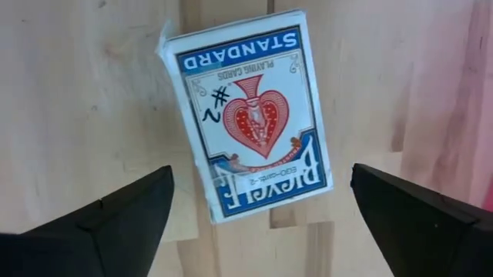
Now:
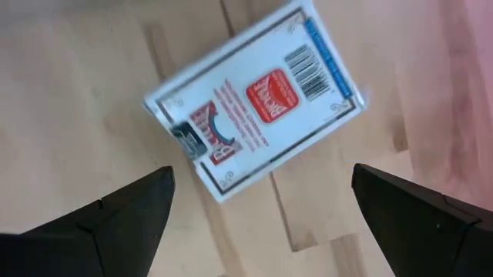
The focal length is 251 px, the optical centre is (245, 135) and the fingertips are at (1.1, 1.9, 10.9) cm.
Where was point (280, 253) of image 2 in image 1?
[256, 228]
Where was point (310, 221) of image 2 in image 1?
[295, 202]
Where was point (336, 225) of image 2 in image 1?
[318, 212]
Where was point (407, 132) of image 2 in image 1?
[405, 134]
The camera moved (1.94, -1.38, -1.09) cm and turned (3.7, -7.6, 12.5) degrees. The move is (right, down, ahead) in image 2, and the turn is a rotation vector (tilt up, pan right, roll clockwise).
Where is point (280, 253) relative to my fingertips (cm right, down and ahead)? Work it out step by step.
Same point in image 1: (256, 228)
Lens distortion: small
Without the rotation = (256, 228) rotated by (-3.7, 7.6, -12.5) degrees = (313, 240)
Shift in x = 313 - 280 = 33 px
Pixels from centre = 313 - 245 = 68 px
Depth = (focal length · move right - pixels from centre · move ahead) / shift = (251 · 1.94 - 68 · (-1.09)) / 33 = (486.94 - (-74.12)) / 33 = 561.06 / 33 = 17.0 cm
Right of the camera = (x - centre x) · depth / focal length = (280 - 245) · 17.0 / 251 = 2.4 cm
Down from the camera = (y - centre y) · depth / focal length = (253 - 135) · 17.0 / 251 = 8.0 cm
From the fingertips = (right, down, depth) - fingertips = (2.4, 8.0, 17.0) - (1.1, 1.9, 10.9) = (1.3, 6.1, 6.1) cm
Between the fingers? no
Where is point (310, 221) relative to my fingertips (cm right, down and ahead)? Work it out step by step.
Same point in image 1: (295, 202)
Lens distortion: small
Without the rotation = (295, 202) rotated by (-3.7, 7.6, -12.5) degrees = (348, 206)
Shift in x = 348 - 310 = 38 px
Pixels from centre = 348 - 245 = 103 px
Depth = (focal length · move right - pixels from centre · move ahead) / shift = (251 · 1.94 - 103 · (-1.09)) / 38 = (486.94 - (-112.27)) / 38 = 599.21 / 38 = 15.8 cm
Right of the camera = (x - centre x) · depth / focal length = (310 - 245) · 15.8 / 251 = 4.1 cm
Down from the camera = (y - centre y) · depth / focal length = (221 - 135) · 15.8 / 251 = 5.4 cm
From the fingertips = (right, down, depth) - fingertips = (4.1, 5.4, 15.8) - (1.1, 1.9, 10.9) = (3.0, 3.5, 4.9) cm
Between the fingers? no
